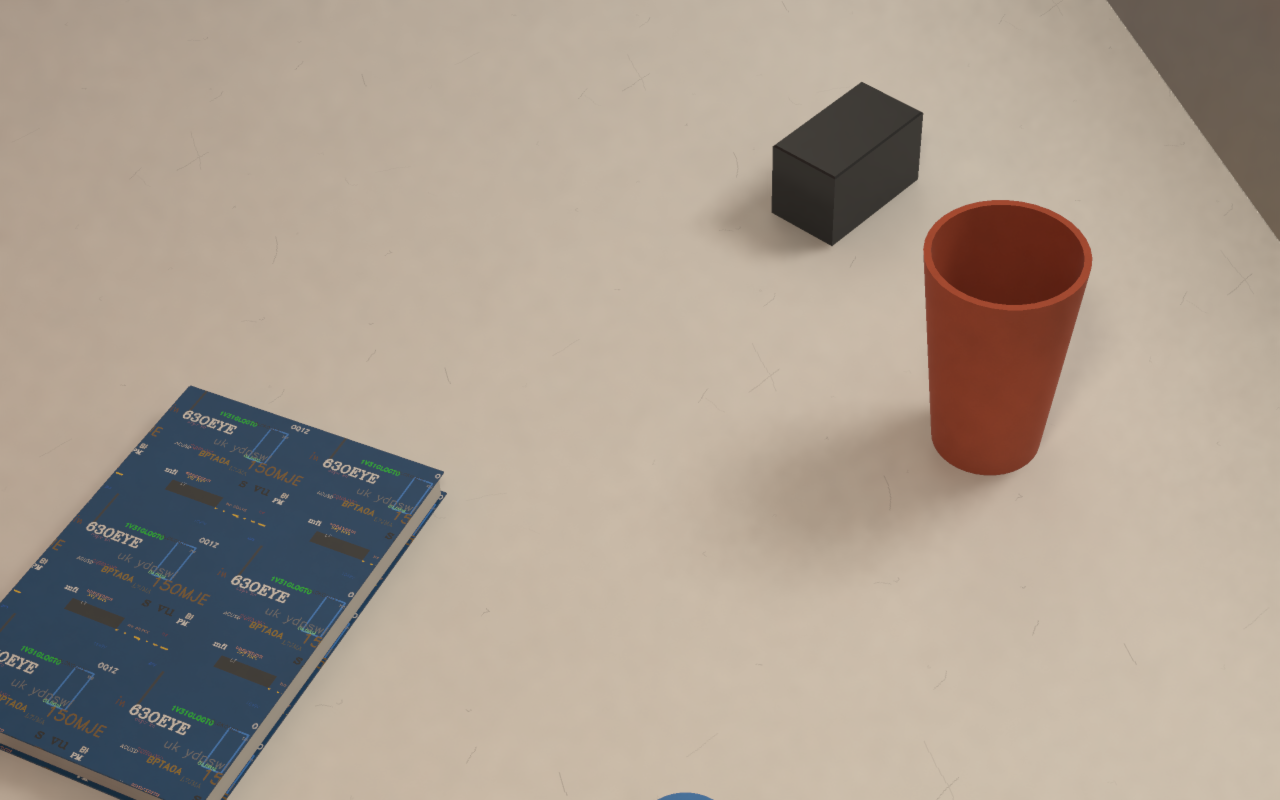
Based on this photo, what's the distance between the point at (1070, 330) and the box @ (846, 163)? (Unit: cm) about 17.1 centimetres
What depth would a depth sensor at the camera report for the box @ (846, 163)? (Unit: cm) about 99.0 centimetres
Distance of the cup @ (998, 344) relative to the point at (979, 496)? (Unit: cm) about 8.2 centimetres
Range to the cup @ (998, 344)? (Unit: cm) about 84.6 centimetres
What is the distance between the camera and the point at (1070, 330)? (Unit: cm) about 85.9 centimetres
The point at (1150, 205) is further than the point at (176, 521) by how much? (Unit: cm) about 14.3 centimetres
